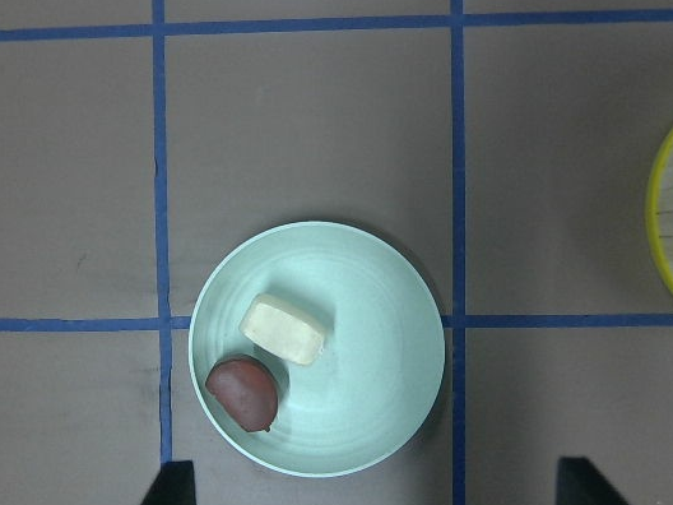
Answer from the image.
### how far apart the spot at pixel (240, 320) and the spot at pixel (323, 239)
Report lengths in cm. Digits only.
9.7

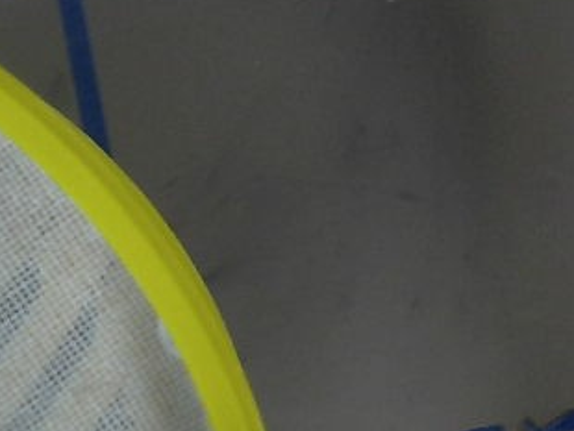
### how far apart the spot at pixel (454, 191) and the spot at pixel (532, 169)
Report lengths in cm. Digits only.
3.7

